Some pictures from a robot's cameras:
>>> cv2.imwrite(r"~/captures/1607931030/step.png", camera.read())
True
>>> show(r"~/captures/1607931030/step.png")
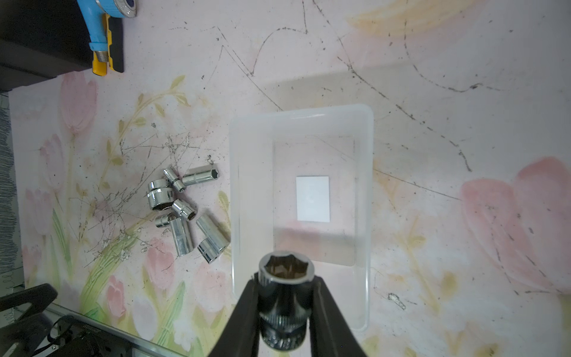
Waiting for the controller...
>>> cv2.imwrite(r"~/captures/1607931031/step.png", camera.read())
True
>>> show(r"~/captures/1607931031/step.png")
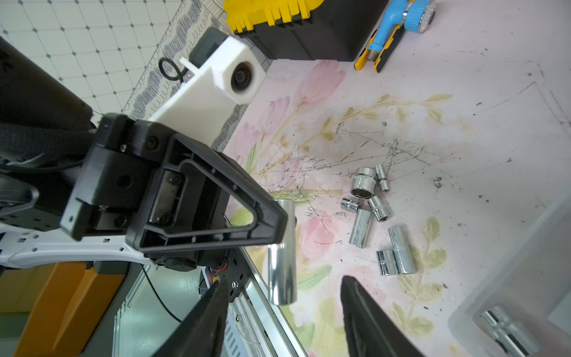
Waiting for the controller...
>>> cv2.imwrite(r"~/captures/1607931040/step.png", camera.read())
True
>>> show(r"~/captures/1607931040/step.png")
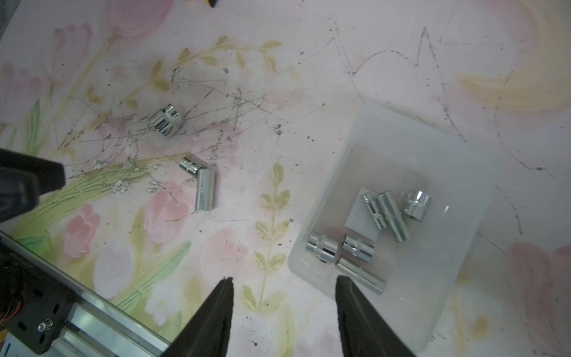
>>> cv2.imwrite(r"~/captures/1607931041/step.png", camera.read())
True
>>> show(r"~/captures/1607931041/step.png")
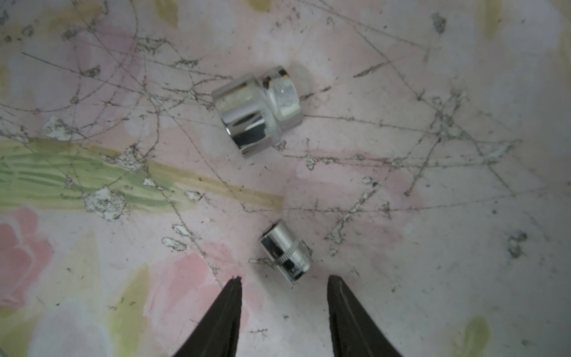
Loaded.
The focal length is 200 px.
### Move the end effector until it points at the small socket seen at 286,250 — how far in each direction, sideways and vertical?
0.1 cm to the right, 1.4 cm up

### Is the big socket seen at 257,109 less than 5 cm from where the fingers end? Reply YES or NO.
NO

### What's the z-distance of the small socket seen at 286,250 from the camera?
Approx. 9.7 cm

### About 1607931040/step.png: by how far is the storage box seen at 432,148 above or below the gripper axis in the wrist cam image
1.3 cm up

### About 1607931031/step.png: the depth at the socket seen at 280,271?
Approx. 9.9 cm

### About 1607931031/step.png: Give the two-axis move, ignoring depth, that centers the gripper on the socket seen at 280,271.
0.2 cm to the left, 0.4 cm up

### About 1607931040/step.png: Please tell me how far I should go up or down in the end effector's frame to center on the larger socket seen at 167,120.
3.4 cm up

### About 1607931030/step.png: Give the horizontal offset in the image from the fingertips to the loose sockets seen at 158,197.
16.2 cm to the left

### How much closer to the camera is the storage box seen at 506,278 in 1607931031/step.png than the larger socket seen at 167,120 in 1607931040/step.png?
6.5 cm

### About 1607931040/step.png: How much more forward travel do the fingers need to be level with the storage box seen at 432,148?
Approx. 14.9 cm

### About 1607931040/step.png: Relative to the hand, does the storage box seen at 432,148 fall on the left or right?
Right

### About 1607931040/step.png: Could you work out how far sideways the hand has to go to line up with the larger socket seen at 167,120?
14.3 cm to the left

